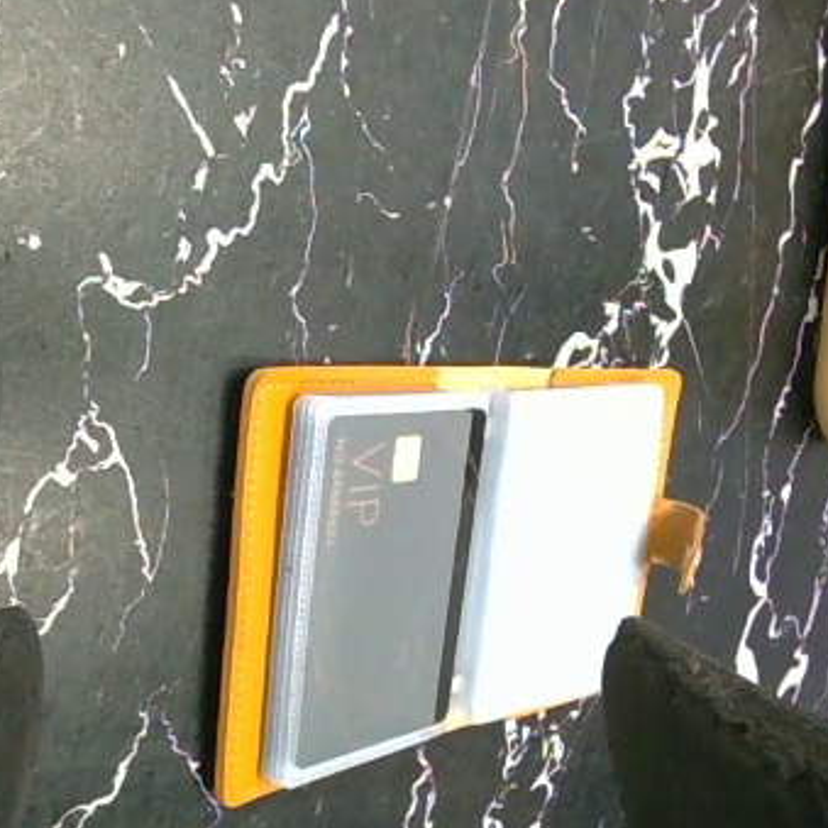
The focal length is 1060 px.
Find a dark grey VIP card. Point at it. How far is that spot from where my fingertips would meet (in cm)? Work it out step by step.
Where the fingertips would meet: pixel (318, 634), depth: about 14.9 cm
Dark grey VIP card: pixel (401, 455), depth: about 24.9 cm
Ahead = object depth - fingertip depth = 24.9 - 14.9 = 10.0 cm
Right of the fingertips: about 1.8 cm
Down from the fingertips: about -3.0 cm
Straight-line distance = sqrt(ahead^2 + right^2 + down^2) = sqrt(10.0^2 + 1.8^2 + (-3.0)^2) = 10.6 cm
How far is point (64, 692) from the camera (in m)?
0.22
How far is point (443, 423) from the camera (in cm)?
25.6
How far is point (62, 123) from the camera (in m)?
0.19
